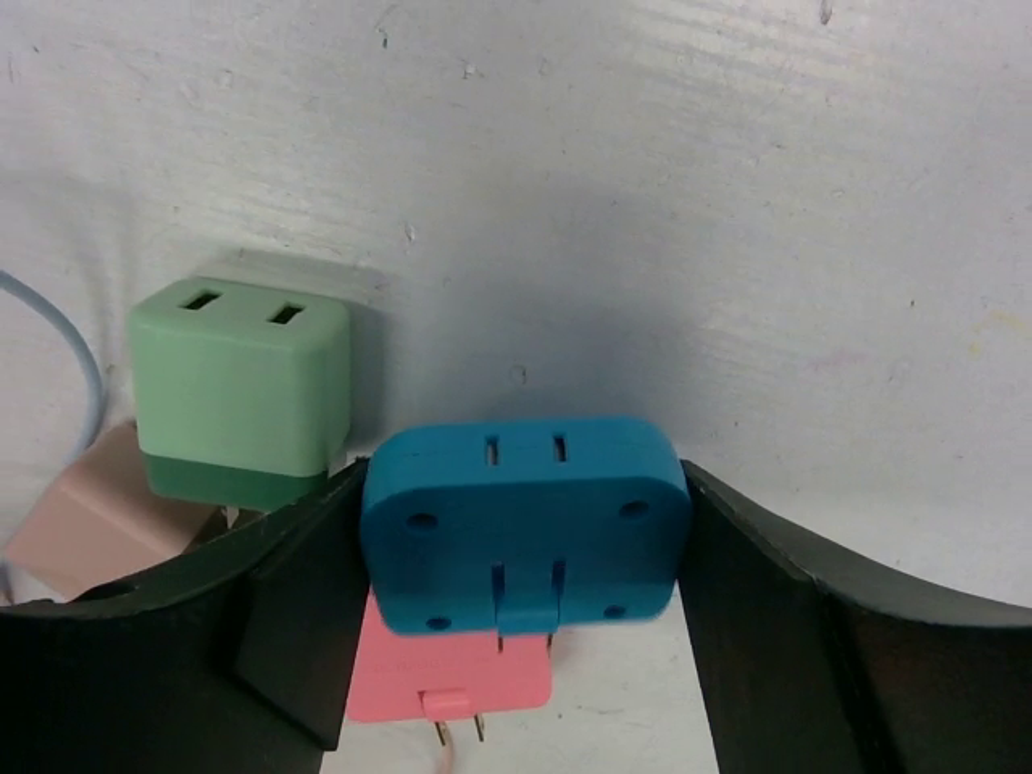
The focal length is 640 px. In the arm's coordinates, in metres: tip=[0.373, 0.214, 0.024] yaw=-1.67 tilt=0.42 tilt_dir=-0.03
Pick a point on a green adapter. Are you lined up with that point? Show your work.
Green adapter: pixel (242, 366)
Going straight down, the gripper lands at: (523, 473)
Error right in the image ≈ -0.054 m
Error up in the image ≈ 0.032 m
Image right, in the arm's axes = (cos(yaw), sin(yaw)) = (cos(-1.67), sin(-1.67)) = (-0.099, -0.995)
Image up, in the arm's axes = (-sin(yaw), cos(yaw)) = (0.995, -0.099)
Move = error right * image right + error up * image up = -0.054 * (-0.099, -0.995) + 0.032 * (0.995, -0.099) = (0.037, 0.051) m
Target = tip + move = (0.373, 0.214) + (0.037, 0.051) = (0.410, 0.265) m
Length of the move = sqrt(0.037^2 + 0.051^2) = 0.063 m
Lined up (within 0.02 m)? 0.063 >= 0.02, so no
